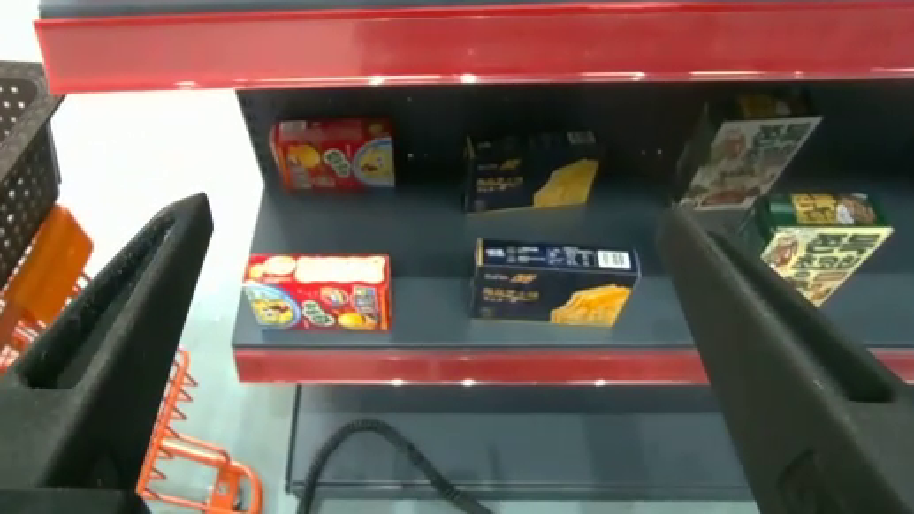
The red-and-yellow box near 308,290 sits 60.1 cm from the camera.
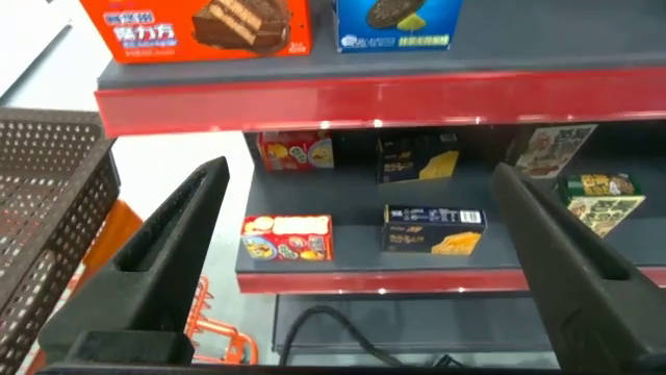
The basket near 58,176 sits 39.6 cm from the camera.
